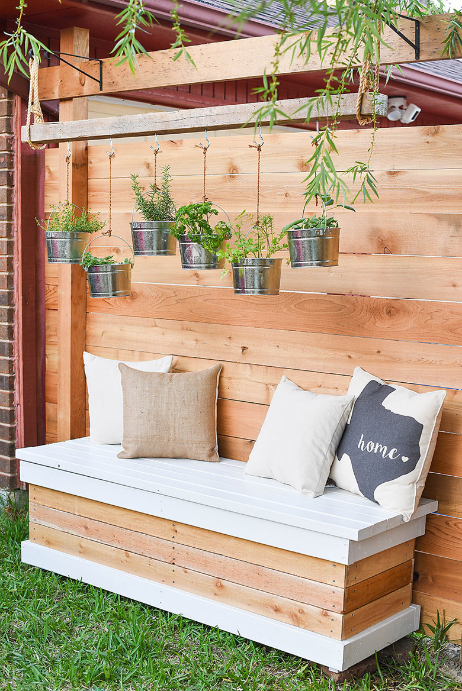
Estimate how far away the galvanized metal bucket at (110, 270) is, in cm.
350.2
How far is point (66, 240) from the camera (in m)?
3.600
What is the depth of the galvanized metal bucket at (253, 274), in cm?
300.4
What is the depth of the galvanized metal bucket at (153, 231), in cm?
330.7
